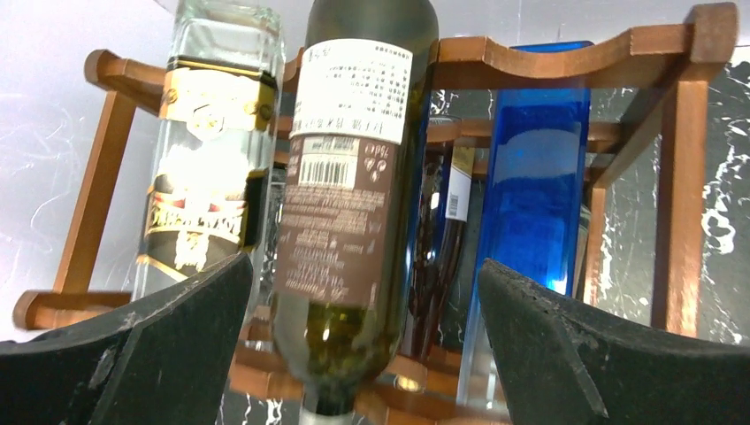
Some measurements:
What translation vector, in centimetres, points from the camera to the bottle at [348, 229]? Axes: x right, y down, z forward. [-0.9, 0.6, 17.7]
